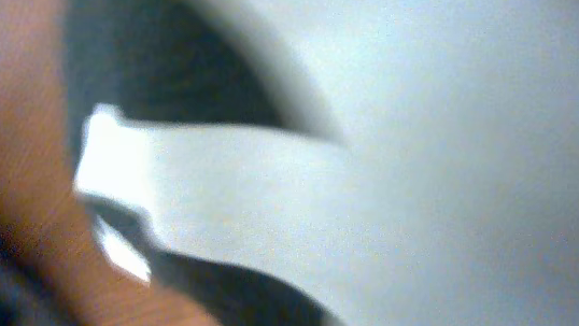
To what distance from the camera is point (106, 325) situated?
197 millimetres

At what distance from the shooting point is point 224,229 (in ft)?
0.39

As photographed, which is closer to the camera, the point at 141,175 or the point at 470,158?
the point at 470,158

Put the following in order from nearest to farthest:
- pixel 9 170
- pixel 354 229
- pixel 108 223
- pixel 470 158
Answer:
pixel 470 158, pixel 354 229, pixel 108 223, pixel 9 170

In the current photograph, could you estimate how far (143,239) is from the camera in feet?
0.47

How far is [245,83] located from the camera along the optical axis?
9.2 cm

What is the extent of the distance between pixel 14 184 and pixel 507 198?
0.22 metres

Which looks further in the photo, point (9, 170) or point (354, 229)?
point (9, 170)

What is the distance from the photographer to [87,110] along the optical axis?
13.0 centimetres

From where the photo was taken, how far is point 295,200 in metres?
0.10

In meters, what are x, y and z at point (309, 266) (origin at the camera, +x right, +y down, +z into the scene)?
(0.006, 0.031, 0.105)

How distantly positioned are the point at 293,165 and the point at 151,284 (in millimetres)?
101

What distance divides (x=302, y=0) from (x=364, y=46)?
0.056 feet

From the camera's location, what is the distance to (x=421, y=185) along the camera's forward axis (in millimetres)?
78

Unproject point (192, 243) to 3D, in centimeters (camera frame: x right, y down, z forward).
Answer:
(-3.5, 3.0, 12.9)

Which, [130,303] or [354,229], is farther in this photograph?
[130,303]

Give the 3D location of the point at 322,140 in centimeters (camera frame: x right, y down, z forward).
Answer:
(0.8, -0.6, 8.7)

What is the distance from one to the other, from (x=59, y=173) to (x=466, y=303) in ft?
0.54

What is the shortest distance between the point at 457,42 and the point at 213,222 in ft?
0.29

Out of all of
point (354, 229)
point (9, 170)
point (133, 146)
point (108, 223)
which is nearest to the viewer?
point (354, 229)

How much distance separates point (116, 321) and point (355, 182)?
0.17 meters

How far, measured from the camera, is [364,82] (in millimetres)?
76

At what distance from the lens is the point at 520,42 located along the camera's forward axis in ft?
0.20
